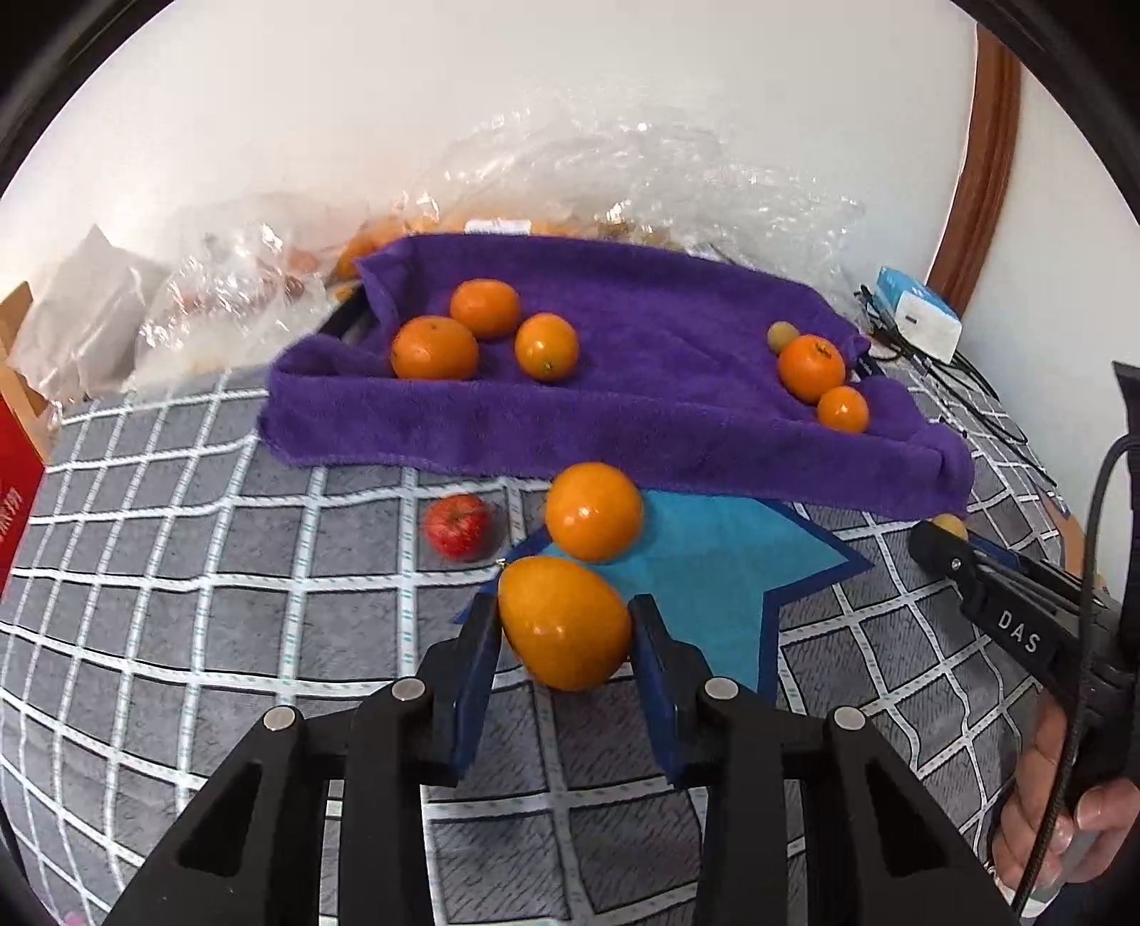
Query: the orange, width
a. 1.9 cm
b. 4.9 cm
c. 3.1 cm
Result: c.
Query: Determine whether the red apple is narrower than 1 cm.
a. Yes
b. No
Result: b.
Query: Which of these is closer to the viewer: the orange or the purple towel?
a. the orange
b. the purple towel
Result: a.
